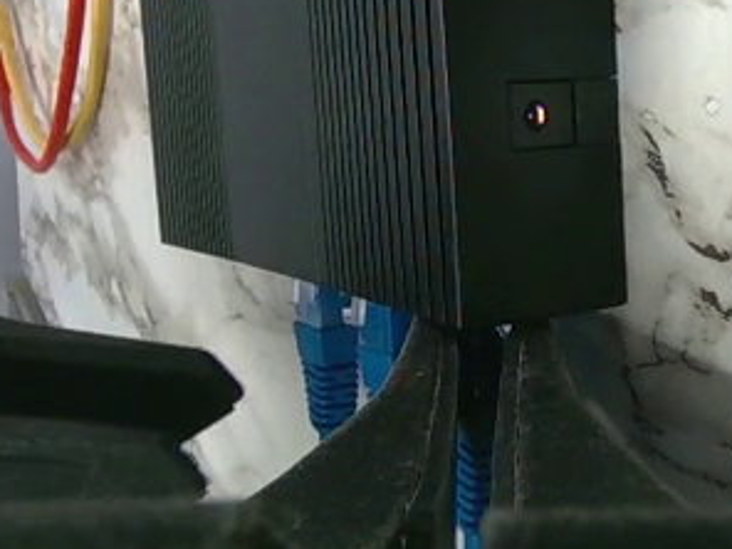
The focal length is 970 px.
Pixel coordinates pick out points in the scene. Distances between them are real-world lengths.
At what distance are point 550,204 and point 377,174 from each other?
0.028 m

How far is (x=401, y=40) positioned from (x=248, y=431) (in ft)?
0.612

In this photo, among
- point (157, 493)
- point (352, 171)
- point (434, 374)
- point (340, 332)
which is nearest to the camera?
point (434, 374)

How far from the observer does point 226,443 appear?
0.318m

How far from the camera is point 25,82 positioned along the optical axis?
53.8cm

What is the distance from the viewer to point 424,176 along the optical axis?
13.1cm

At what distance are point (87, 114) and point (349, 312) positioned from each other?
254mm

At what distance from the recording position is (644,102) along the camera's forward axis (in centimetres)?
12.8

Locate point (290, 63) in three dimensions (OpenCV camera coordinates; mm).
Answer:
(-12, -36, 166)

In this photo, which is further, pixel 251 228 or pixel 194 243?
pixel 194 243

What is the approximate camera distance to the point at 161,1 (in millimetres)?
226

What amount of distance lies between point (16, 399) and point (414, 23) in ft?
0.400

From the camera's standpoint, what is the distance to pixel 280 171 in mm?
176

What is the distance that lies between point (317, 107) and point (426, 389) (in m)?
0.064

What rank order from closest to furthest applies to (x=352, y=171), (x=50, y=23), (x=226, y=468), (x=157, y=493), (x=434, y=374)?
(x=434, y=374), (x=352, y=171), (x=157, y=493), (x=226, y=468), (x=50, y=23)

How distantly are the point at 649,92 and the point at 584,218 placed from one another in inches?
0.76

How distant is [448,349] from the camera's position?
0.125m

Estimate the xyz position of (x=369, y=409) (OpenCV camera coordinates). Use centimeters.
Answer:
(0.1, 1.4, 10.6)

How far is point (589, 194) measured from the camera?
130mm

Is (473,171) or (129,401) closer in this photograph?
(473,171)

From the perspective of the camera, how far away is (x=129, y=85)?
0.368 meters

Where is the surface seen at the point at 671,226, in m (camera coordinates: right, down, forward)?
(0.041, -0.006, 0.127)

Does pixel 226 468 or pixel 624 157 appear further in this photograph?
pixel 226 468
